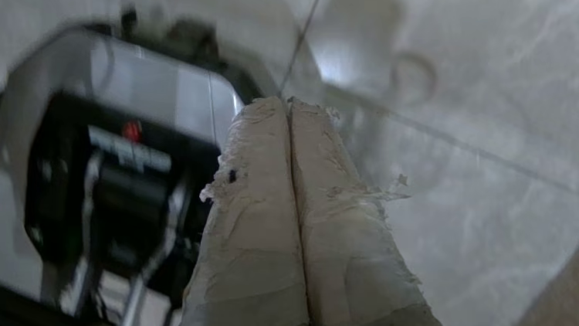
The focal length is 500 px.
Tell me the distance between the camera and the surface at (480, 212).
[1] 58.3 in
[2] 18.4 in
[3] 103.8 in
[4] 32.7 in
4
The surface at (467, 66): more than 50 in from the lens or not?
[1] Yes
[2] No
2
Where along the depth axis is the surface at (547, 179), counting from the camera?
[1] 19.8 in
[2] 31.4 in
2
